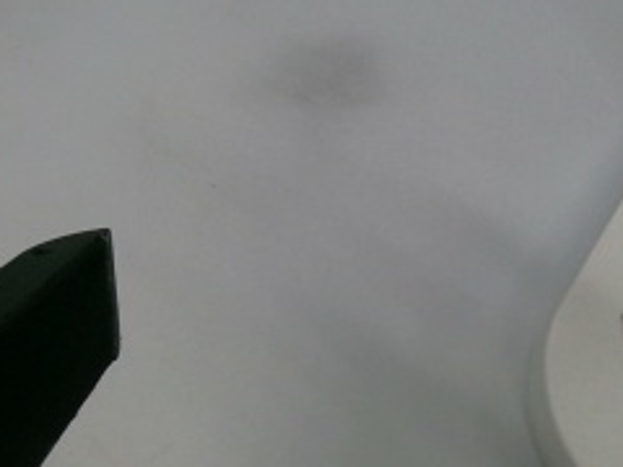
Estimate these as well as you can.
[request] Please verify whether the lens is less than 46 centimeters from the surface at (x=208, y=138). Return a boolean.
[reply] true
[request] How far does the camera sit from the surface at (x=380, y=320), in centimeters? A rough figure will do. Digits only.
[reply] 22
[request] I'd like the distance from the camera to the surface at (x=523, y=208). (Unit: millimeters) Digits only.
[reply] 239
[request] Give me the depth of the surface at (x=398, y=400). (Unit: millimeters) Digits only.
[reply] 208
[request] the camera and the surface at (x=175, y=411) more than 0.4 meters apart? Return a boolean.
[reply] false
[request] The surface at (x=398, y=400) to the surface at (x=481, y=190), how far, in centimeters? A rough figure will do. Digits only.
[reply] 10
